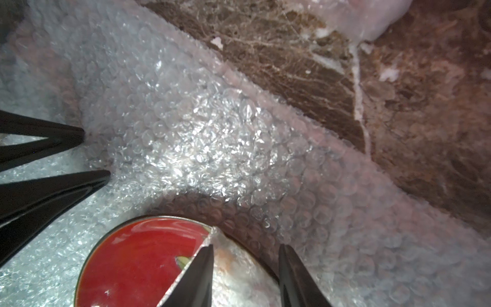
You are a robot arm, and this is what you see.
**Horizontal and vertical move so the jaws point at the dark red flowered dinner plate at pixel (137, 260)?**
Left by 0.068 m, down by 0.016 m

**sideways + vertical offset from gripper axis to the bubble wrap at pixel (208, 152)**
Left by 0.024 m, up by 0.039 m

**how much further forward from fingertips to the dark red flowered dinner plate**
0.008 m

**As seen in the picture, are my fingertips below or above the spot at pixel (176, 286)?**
Above

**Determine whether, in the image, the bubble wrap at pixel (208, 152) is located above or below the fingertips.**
Above

